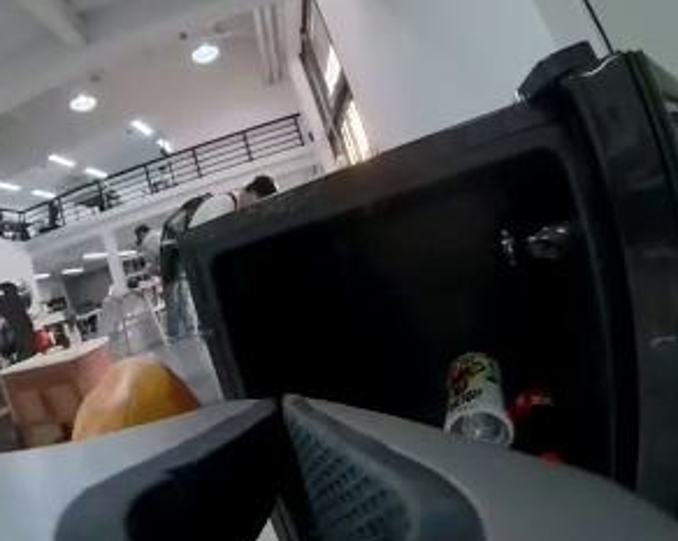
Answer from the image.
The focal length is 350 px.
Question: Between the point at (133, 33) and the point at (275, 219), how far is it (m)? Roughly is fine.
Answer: 2.8

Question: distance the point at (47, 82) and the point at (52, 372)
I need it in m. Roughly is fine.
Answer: 2.3

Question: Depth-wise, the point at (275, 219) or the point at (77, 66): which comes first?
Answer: point at (275, 219)

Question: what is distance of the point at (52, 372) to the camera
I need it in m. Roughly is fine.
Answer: 1.9

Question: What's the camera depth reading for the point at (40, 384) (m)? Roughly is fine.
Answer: 1.9

